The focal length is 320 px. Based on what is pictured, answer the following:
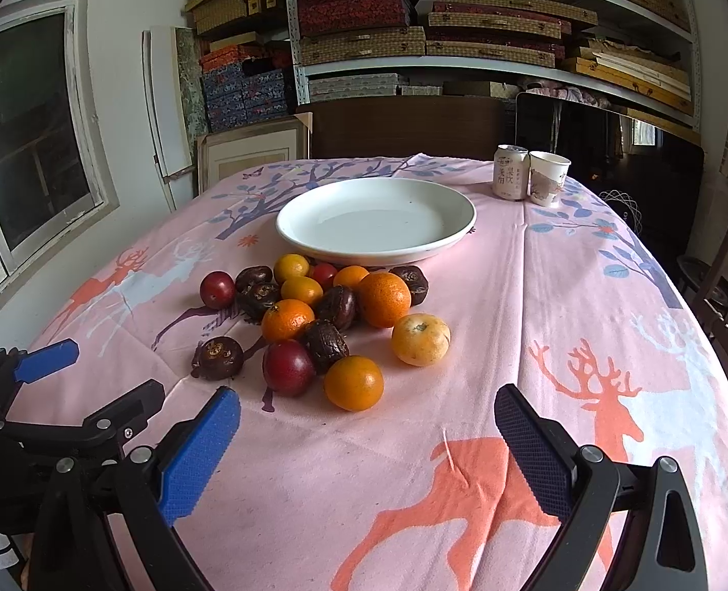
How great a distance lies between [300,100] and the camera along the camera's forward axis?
3.956 feet

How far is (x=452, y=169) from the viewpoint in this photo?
61.5 centimetres

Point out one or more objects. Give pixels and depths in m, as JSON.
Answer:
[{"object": "white empty plate", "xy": [376, 220], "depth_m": 0.425}, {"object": "drink can", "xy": [511, 172], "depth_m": 0.452}, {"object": "paper cup", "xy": [548, 177], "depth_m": 0.418}]

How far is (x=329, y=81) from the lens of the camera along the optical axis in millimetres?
1154

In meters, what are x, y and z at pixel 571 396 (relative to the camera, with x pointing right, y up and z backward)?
(0.151, -0.073, -0.186)

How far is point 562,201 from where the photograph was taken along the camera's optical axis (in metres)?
0.457

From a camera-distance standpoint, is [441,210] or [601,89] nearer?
[441,210]

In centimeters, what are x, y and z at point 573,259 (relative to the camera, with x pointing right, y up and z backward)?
(24.9, 4.3, -31.5)

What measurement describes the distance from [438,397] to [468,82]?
1.368 metres

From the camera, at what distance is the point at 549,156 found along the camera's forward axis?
441 mm

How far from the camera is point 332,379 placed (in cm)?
19.6

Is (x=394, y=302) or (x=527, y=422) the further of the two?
(x=394, y=302)

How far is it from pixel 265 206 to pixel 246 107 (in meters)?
1.202

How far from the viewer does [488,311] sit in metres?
0.270

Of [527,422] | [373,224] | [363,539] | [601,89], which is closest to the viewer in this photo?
[527,422]

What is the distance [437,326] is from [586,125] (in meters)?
1.210

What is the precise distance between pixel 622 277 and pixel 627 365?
14.0cm

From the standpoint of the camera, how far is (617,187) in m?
0.927
